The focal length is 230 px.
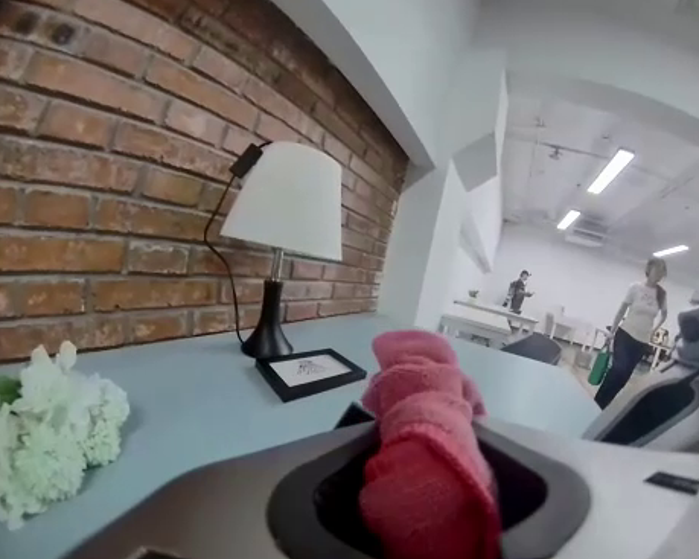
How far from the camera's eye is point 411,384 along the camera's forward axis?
0.272 ft

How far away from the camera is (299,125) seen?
520 mm

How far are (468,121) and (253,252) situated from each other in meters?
0.951

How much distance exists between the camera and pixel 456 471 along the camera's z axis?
5.1cm

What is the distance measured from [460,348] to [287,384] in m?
0.535

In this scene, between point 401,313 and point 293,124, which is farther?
point 401,313

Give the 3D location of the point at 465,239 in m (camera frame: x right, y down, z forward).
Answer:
(1.101, -0.412, 2.040)

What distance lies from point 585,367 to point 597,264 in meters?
2.233

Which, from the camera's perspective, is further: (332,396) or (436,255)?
(436,255)

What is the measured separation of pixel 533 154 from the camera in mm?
2355

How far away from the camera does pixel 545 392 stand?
352mm

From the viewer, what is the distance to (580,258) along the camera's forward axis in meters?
3.212

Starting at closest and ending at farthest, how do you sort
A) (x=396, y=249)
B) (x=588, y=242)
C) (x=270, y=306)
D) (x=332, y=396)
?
(x=332, y=396) → (x=270, y=306) → (x=396, y=249) → (x=588, y=242)

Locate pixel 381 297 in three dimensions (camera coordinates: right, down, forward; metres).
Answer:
(0.135, 0.077, 0.976)

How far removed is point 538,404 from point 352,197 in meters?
0.751

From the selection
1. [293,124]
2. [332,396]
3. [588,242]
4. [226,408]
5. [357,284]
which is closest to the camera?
[226,408]

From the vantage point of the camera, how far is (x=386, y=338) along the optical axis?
10.6 cm

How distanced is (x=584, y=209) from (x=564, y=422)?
5.019 metres

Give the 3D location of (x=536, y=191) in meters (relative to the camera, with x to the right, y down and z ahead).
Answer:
(3.245, -1.740, 3.182)

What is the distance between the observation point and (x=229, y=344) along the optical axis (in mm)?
426

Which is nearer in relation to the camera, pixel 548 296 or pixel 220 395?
pixel 220 395

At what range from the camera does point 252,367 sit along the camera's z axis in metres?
0.362

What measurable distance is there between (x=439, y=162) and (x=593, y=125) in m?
2.429
